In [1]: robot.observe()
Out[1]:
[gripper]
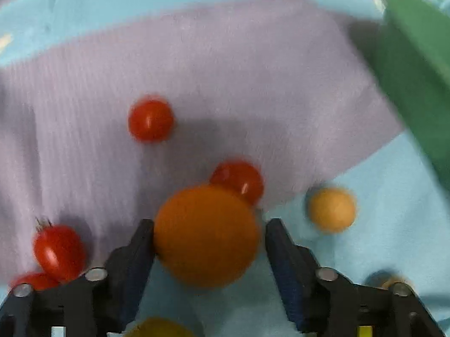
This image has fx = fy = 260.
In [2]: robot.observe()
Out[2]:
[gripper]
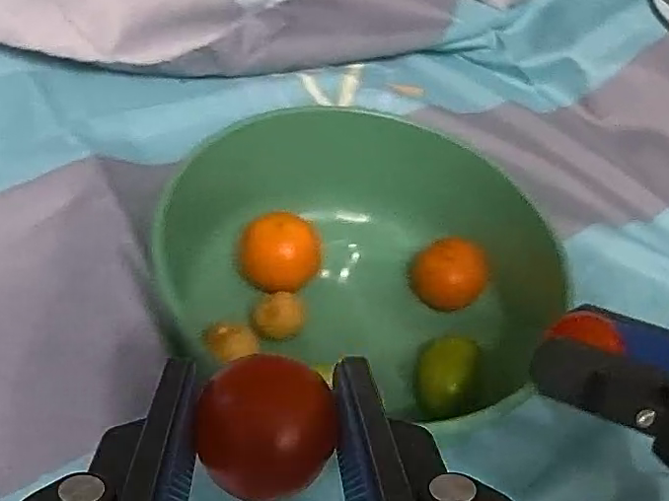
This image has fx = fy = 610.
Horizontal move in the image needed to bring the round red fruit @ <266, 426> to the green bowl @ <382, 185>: right.
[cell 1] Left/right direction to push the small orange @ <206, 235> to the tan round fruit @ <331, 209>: right.
